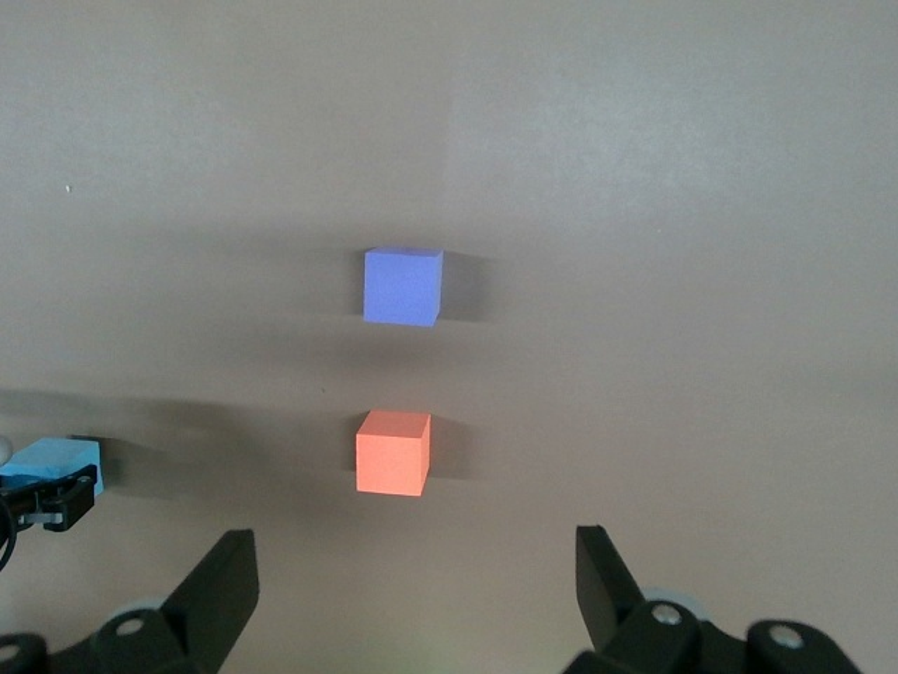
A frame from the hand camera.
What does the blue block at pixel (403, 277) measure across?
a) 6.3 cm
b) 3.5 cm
a)
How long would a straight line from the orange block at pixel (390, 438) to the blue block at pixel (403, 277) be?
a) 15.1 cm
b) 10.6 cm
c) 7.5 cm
a)
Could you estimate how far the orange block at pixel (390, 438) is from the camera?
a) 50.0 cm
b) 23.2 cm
a)
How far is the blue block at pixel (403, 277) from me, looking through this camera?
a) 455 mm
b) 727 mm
a)
